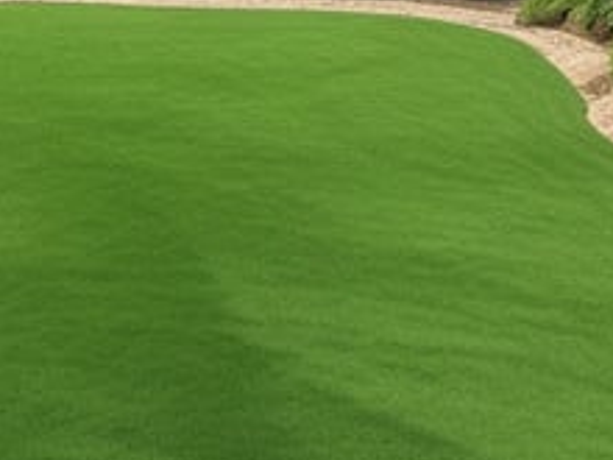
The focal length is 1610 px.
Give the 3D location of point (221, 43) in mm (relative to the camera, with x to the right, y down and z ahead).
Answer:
(-652, -1431, 12330)

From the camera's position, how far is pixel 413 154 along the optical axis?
8834 mm

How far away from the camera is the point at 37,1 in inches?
616

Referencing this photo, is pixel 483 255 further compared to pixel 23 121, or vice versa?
pixel 23 121

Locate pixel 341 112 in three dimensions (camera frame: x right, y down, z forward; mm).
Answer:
(213, -717, 9876)

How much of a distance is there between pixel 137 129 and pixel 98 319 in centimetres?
359

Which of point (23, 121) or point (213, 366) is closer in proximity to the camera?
point (213, 366)

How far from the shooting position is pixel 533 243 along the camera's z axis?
702 centimetres

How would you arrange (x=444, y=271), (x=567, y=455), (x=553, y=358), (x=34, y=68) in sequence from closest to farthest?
(x=567, y=455) < (x=553, y=358) < (x=444, y=271) < (x=34, y=68)

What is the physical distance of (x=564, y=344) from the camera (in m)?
5.65

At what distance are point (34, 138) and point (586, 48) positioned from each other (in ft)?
17.1

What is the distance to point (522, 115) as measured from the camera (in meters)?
9.99

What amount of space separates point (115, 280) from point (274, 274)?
2.07 ft

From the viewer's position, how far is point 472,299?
20.2 feet

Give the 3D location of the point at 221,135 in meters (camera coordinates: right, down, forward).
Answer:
(-0.48, -0.54, 9.10)

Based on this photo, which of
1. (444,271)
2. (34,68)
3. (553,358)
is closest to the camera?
(553,358)

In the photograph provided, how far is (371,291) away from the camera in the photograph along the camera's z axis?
6.22 metres

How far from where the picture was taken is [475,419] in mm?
4906

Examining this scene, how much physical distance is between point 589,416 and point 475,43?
26.2 ft

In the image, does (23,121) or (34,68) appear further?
(34,68)

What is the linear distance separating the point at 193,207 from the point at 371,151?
1.74m

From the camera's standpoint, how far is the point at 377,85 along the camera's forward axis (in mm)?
10818

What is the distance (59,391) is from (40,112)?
4792 mm
